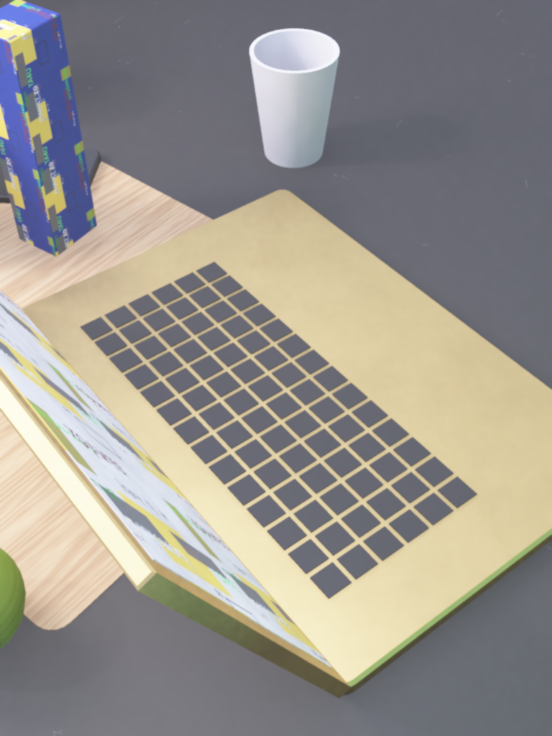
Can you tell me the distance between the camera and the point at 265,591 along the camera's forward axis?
0.503 meters

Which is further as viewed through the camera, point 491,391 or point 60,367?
point 491,391

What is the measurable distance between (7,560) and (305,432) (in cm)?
19.2

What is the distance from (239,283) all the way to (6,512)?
0.230 meters

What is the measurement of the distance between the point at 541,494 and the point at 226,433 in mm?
189

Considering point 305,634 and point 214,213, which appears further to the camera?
point 214,213

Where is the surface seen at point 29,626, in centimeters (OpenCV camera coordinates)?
(-13.1, 13.8, 51.5)

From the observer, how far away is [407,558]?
1.734ft

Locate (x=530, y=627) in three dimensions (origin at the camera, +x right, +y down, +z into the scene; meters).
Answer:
(0.135, 0.137, 0.513)

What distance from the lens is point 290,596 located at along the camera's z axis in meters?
0.513

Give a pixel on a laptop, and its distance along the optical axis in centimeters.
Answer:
[284,438], 58.6 centimeters

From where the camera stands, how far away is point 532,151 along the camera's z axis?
0.822 metres

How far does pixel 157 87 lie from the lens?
0.898 metres

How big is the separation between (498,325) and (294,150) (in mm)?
236

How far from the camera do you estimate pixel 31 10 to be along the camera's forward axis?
63.1 centimetres

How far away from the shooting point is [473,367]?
628 mm

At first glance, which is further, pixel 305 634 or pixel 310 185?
pixel 310 185

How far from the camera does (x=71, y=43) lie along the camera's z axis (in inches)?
37.69
